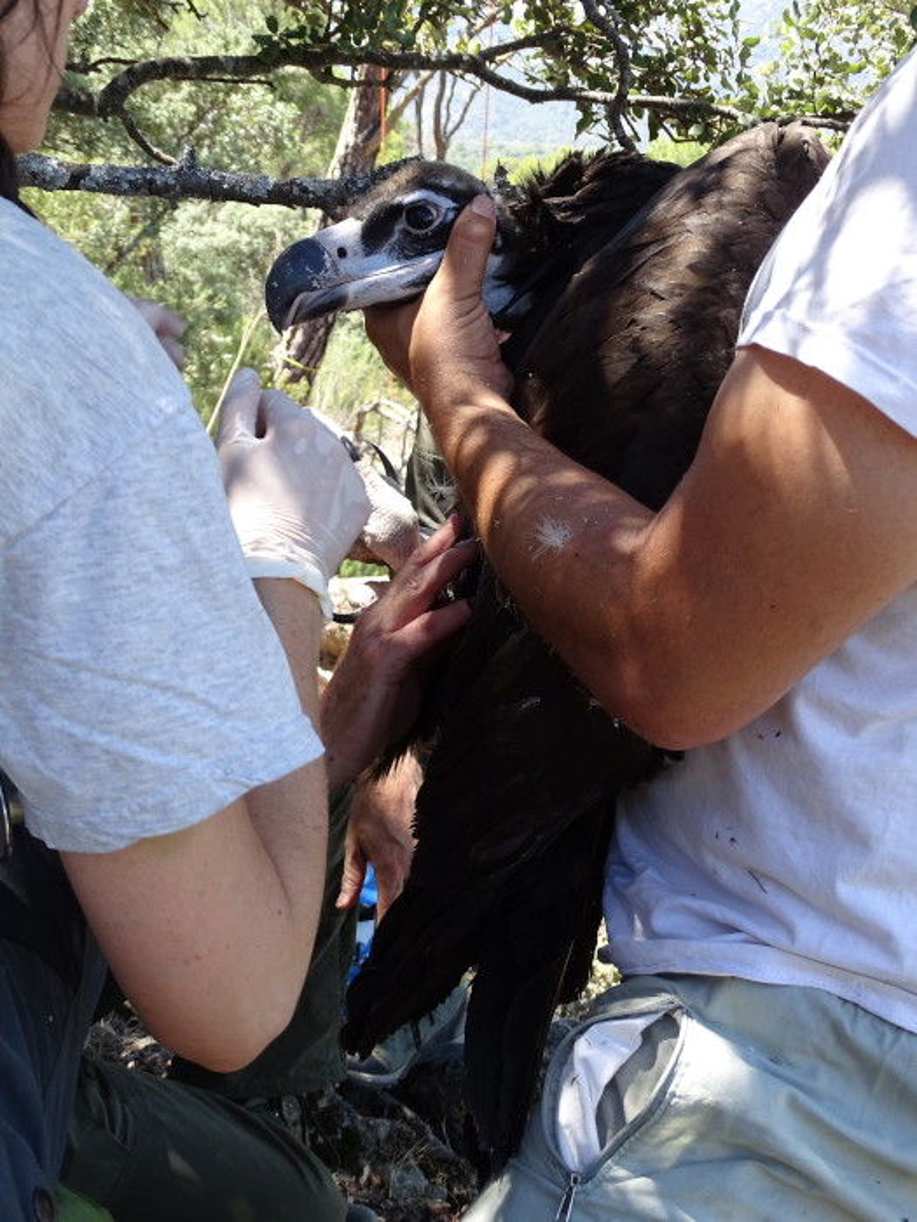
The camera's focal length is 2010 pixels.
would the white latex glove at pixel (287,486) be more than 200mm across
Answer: No
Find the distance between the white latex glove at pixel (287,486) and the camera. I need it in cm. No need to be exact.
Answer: Approx. 127cm
